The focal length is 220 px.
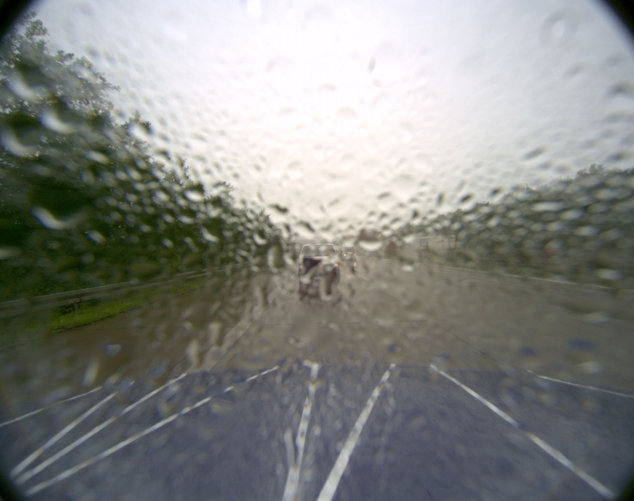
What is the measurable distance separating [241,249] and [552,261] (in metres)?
27.6

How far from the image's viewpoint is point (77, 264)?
29.8ft

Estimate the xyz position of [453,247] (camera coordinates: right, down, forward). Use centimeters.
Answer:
(2387, -97, 3931)

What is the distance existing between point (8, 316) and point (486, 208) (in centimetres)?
6824

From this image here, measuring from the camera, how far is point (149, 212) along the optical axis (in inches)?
503

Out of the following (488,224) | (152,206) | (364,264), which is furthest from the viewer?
(488,224)

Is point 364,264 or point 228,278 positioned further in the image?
point 364,264

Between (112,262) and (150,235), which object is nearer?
(112,262)

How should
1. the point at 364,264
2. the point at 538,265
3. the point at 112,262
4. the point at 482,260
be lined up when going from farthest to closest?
1. the point at 364,264
2. the point at 482,260
3. the point at 538,265
4. the point at 112,262

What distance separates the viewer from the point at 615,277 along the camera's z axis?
8.92m

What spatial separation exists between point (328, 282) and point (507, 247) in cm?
4731

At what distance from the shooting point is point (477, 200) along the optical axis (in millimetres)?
60213

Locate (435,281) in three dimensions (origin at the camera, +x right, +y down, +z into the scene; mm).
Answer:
(5602, 1365, 10624)

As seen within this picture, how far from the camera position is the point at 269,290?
9553 mm

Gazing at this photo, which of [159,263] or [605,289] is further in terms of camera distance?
[159,263]

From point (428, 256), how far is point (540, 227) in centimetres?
3155

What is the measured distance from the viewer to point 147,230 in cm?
1302

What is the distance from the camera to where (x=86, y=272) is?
909 centimetres

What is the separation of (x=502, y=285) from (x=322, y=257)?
7688 millimetres

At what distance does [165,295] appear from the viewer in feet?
28.0

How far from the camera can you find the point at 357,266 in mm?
21491

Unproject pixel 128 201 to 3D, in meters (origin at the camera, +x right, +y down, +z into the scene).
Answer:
(-9.45, -2.55, 11.10)

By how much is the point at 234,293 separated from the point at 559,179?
182ft
